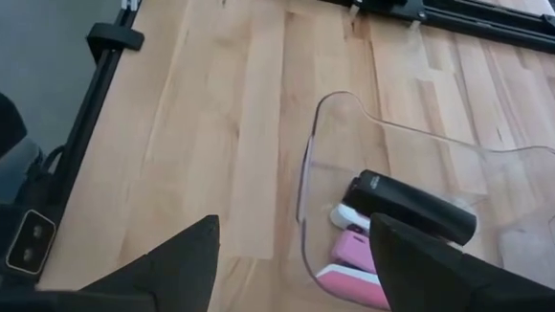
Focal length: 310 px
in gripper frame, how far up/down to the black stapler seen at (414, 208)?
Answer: You'd move 7.9 cm down.
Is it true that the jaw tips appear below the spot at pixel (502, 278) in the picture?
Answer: No.
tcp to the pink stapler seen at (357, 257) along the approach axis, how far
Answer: Approx. 14.3 cm.
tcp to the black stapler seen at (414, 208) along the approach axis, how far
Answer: Approx. 17.0 cm.
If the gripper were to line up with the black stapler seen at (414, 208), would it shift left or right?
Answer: The answer is right.
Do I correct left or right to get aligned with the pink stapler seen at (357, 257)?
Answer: Right!
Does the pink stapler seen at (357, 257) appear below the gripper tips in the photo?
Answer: Yes.
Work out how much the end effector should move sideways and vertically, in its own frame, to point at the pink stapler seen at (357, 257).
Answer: It's 7.1 cm right and 11.6 cm down in the gripper's frame.
